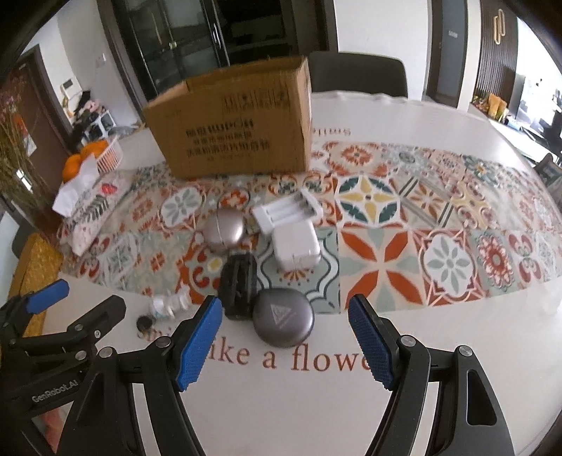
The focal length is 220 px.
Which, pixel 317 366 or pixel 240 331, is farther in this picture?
pixel 240 331

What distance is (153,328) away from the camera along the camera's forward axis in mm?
204

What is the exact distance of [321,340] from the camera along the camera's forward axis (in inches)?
7.12

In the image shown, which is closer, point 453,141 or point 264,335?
point 264,335

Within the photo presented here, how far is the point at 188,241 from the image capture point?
266 mm

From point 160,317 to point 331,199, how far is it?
0.26 meters

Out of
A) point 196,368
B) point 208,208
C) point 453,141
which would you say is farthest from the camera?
point 453,141

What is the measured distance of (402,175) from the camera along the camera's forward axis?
282mm

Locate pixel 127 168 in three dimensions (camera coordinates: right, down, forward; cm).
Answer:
(-42.3, -19.8, 44.6)

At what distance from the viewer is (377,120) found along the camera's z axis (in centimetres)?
38.7

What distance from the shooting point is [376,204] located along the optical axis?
25.7cm

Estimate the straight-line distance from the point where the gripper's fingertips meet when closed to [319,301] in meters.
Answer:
0.08

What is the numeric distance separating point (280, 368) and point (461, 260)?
23.6 cm

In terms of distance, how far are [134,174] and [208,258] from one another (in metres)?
0.31

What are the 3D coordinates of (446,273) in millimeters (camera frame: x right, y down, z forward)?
(182, 35, 192)

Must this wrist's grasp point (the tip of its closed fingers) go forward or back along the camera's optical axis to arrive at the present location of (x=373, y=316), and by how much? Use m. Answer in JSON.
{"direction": "back", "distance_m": 0.042}

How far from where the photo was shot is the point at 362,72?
0.55 m

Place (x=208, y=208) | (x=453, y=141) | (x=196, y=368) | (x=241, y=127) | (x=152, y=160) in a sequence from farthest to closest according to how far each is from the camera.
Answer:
(x=152, y=160) > (x=453, y=141) > (x=208, y=208) > (x=241, y=127) > (x=196, y=368)

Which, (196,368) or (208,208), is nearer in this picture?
(196,368)

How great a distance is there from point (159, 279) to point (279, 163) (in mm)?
225

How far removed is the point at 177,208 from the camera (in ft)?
1.01

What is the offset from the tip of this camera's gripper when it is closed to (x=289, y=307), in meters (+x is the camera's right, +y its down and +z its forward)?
(0.003, 0.019, 0.047)

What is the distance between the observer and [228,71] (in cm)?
28.5

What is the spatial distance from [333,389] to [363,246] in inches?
5.94

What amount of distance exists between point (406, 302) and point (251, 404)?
0.582ft

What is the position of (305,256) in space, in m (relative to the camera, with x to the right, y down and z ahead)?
(0.019, 0.014, 0.201)

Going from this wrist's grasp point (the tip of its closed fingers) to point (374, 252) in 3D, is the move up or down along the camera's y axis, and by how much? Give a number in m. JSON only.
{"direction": "up", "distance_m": 0.025}
